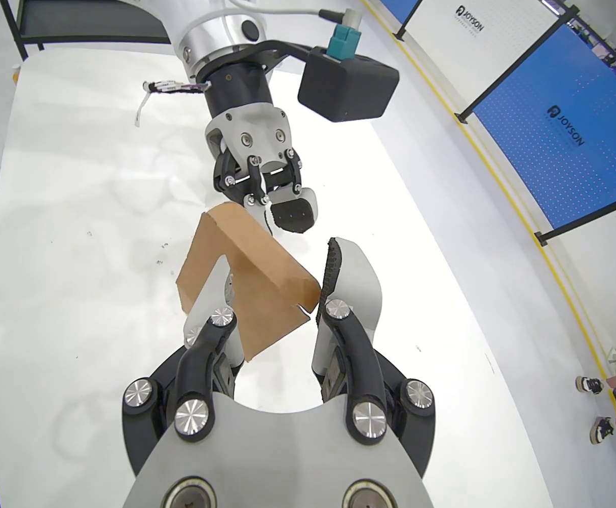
The depth of the spot at column 384, row 207 exceeds that of the spot at column 384, row 318 by 9.3 cm.
Ranking the spot at column 153, row 147 and the spot at column 538, row 366 by depth, the farther comes out as the spot at column 538, row 366.
Of the spot at column 534, row 305 and the spot at column 124, row 102, the more distant from the viewpoint is the spot at column 534, row 305.
Looking through the camera, the spot at column 85, row 299 is about 20.7 cm away.
In the real scene, the spot at column 85, row 299 and the spot at column 534, row 305 are separated by 240.0 cm, point to point.
